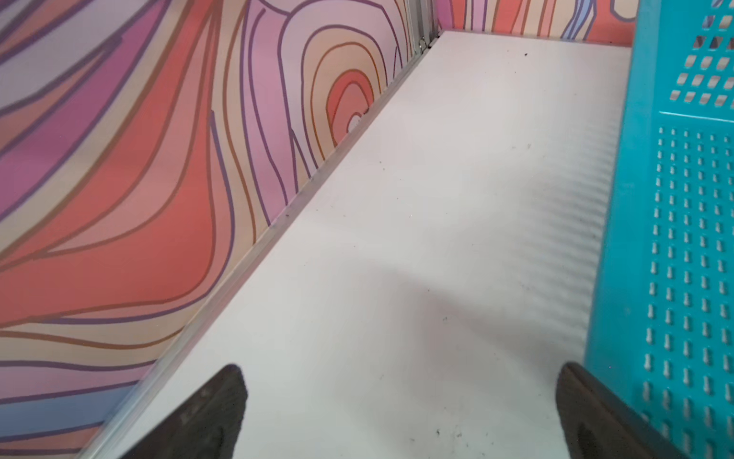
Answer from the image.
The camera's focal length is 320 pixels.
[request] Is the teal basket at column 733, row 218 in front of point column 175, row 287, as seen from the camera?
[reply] yes
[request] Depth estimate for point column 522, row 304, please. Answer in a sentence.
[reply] It's roughly 212 millimeters from the lens.
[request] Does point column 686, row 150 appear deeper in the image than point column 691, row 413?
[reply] yes
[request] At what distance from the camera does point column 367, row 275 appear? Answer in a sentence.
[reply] It's roughly 258 millimeters from the lens.
